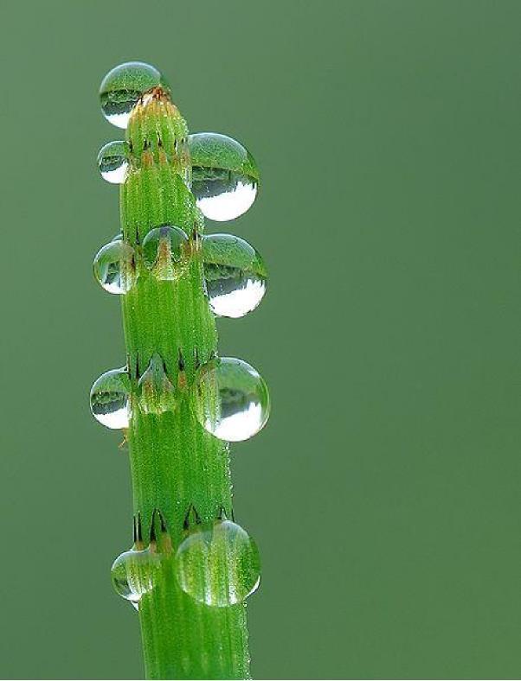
How far back from the lens is the small water droplet @ 218,564?
5.3 centimeters
distance from camera to the vertical ridged stem @ 177,430?
5.2 centimeters
the depth at the water droplet @ 221,175?
6.5 centimeters
